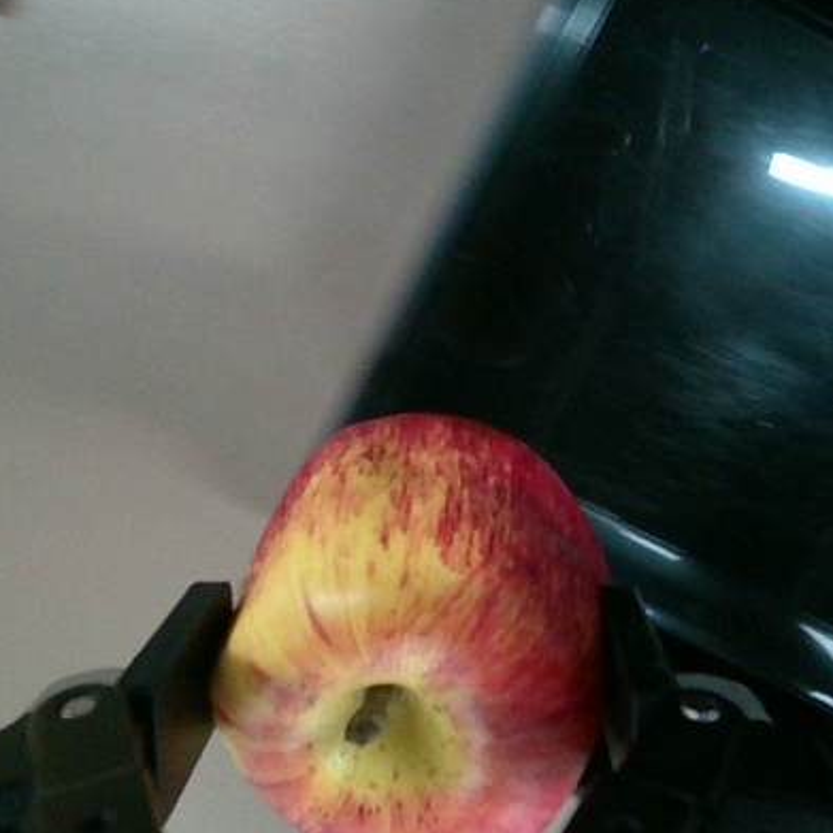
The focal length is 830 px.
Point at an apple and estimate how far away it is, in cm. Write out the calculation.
Pixel: (407, 676)
Edges: (235, 621), (599, 632)
Apparent size = sqrt((599 - 235)^2 + (632 - 621)^2) = 364 px
Real size: about 5.9 cm
Depth = focal length * real size / apparent size = 830 * 5.9 / 364 = 13.5 cm
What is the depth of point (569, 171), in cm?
28.5
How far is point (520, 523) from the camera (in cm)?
13.7
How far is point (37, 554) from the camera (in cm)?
34.4
